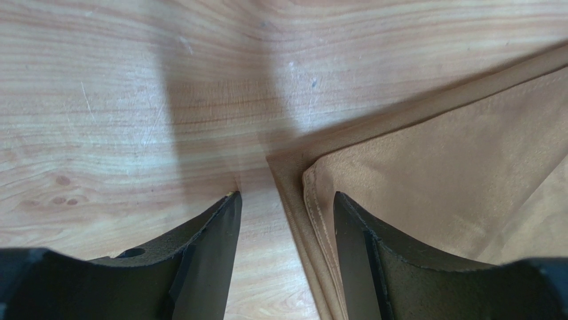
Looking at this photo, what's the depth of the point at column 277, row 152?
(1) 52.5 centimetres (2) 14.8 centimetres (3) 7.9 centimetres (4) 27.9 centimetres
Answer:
(2)
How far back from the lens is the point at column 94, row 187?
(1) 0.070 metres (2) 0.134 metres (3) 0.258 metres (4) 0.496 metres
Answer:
(2)
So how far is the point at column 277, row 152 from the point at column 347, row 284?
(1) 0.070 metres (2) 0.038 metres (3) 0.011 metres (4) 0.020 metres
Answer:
(1)
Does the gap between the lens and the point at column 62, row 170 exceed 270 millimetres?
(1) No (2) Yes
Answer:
(1)
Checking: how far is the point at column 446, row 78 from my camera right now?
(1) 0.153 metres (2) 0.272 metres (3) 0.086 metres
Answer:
(1)
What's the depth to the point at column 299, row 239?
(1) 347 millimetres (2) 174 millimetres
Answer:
(2)
